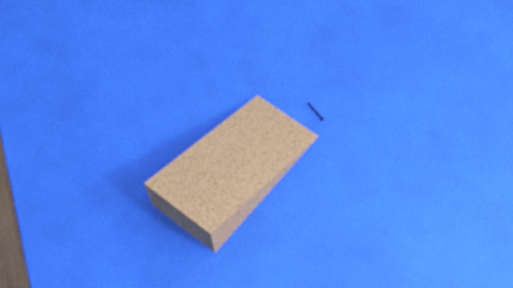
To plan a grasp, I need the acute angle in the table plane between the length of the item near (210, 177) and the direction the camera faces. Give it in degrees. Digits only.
43
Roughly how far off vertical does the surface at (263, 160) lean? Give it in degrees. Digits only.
74
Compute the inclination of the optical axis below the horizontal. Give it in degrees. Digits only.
60
